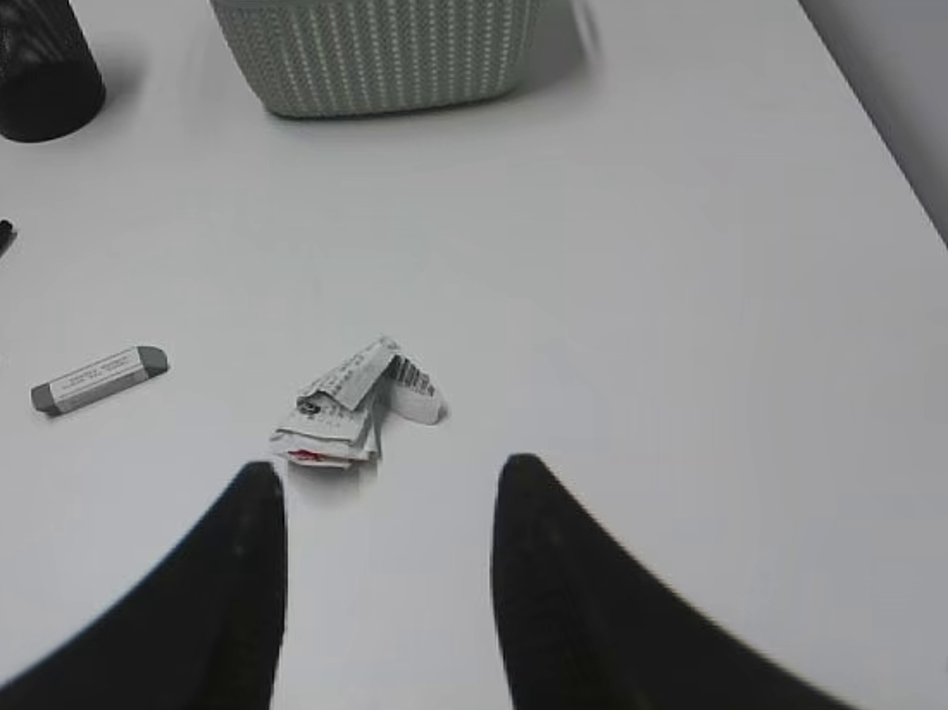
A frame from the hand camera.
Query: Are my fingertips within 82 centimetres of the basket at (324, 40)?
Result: Yes
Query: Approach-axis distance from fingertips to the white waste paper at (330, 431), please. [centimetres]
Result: 21.7 centimetres
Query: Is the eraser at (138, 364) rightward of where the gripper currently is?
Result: No
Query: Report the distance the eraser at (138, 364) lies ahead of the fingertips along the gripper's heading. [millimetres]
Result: 260 millimetres
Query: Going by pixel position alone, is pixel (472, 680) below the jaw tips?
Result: Yes
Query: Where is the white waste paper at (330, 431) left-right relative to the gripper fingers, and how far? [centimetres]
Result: 2.3 centimetres left
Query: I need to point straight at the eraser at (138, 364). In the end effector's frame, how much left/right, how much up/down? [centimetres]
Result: 11.3 centimetres left / 9.7 centimetres down
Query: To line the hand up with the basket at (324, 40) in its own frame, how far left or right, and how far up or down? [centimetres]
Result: 2.8 centimetres left / 3.5 centimetres up
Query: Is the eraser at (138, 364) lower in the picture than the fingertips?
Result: No
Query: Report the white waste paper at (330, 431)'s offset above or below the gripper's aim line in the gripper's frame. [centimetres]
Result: 11.0 centimetres down
